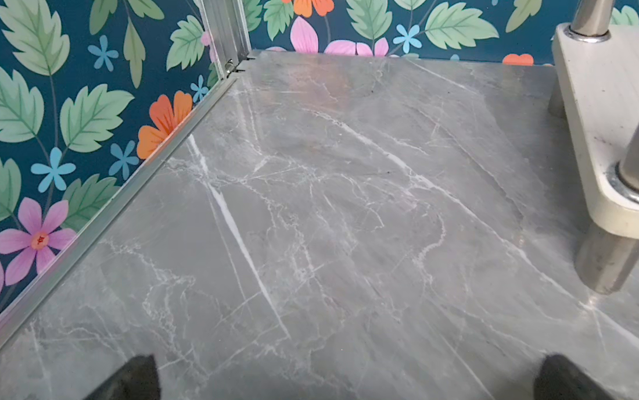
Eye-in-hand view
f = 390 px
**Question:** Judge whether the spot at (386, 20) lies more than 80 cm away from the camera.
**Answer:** No.

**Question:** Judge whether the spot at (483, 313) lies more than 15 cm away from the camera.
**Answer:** Yes.

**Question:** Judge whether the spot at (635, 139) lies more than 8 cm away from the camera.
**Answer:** Yes.

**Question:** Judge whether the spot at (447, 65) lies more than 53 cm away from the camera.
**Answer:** No.

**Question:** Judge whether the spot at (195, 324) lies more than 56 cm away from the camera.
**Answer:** No.

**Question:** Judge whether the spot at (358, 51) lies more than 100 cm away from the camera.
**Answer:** No.

